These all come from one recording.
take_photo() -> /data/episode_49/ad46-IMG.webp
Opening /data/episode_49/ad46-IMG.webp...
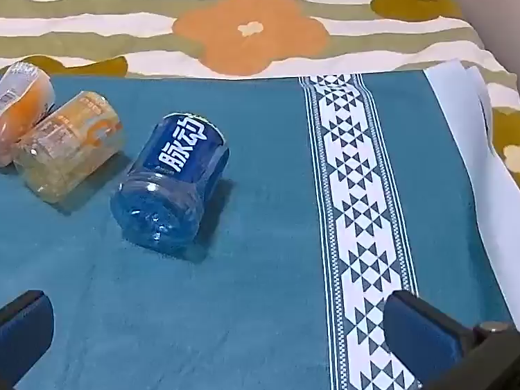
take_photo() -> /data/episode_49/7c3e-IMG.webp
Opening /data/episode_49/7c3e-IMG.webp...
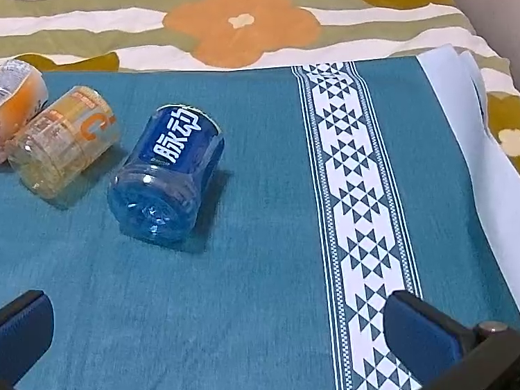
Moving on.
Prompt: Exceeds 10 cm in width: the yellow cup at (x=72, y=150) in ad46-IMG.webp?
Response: nope

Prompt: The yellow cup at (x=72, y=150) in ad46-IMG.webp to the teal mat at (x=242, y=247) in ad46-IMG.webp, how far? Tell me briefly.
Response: roughly 14.5 cm

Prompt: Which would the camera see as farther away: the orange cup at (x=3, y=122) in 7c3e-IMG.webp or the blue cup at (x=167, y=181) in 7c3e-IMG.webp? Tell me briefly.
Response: Farther: the orange cup

